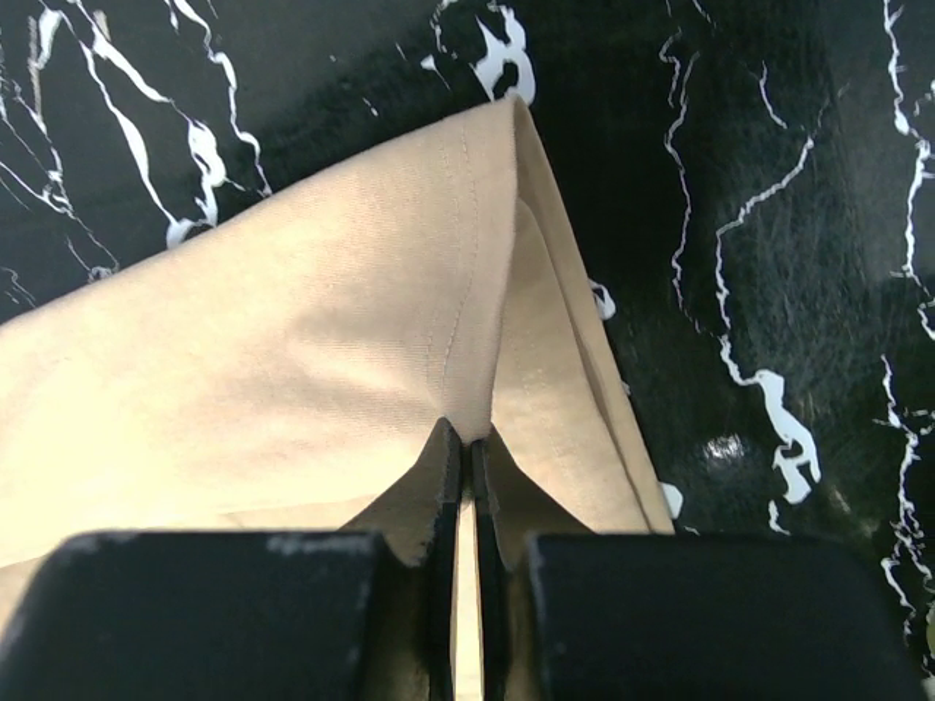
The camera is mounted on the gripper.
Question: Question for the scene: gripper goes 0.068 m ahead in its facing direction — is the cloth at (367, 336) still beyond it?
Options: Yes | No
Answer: No

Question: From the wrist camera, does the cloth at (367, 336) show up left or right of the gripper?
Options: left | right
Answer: left

